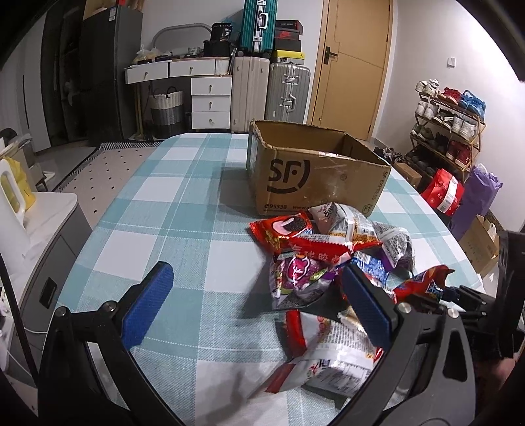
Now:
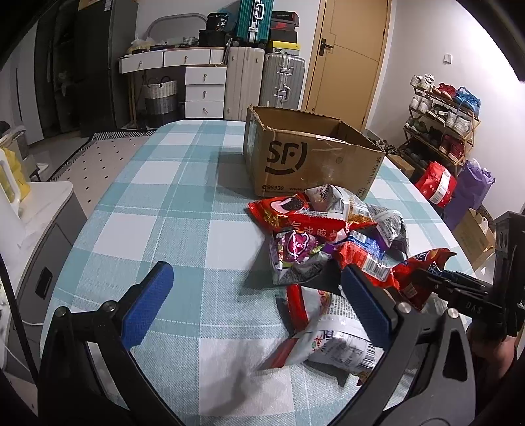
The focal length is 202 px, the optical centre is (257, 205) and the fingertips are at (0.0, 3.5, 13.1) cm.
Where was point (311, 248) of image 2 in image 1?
[312, 273]
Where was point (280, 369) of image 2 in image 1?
[276, 393]
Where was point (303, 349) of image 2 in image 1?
[298, 376]
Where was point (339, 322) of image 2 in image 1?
[336, 350]
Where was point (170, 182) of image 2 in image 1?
[172, 199]
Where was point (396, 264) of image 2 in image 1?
[398, 284]
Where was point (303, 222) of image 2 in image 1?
[304, 246]
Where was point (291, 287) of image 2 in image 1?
[290, 312]
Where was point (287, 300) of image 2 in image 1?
[286, 324]
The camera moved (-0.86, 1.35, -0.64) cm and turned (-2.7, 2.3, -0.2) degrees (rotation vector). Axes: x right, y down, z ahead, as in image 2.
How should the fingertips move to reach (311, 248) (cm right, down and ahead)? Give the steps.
Match in image 1: (312, 273)
Lens distortion: too large to triangulate
Depth by eye ≈ 18.3 cm
Right of the camera ≈ 5.1 cm
Down from the camera ≈ 4.1 cm
Offset = (right, down, depth) − fingertips = (5.1, 4.1, 18.3) − (0.0, 3.5, 13.1) = (5.1, 0.6, 5.2) cm
Between the fingers? no
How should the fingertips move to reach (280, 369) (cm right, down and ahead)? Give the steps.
Match in image 1: (276, 393)
Lens distortion: large, but it has little effect on this depth
Corrected for the turn = (276, 393) rotated by (2.7, -2.3, 0.2) degrees = (267, 376)
Shift in x = 267 − 280 = -13 px
Pixels from centre = 267 − 257 = 10 px
Depth = (focal length × move right − pixels from centre × move ahead) / shift = (202 × (-0.86) − 10 × (-0.64)) / (-13) = (-173.72 − (-6.4)) / (-13) = -167.32 / (-13) = 12.9 cm
Right of the camera ≈ 2.0 cm
Down from the camera ≈ 14.1 cm
Offset = (right, down, depth) − fingertips = (2.0, 14.1, 12.9) − (0.0, 3.5, 13.1) = (2.0, 10.6, -0.2) cm
Between the fingers? no
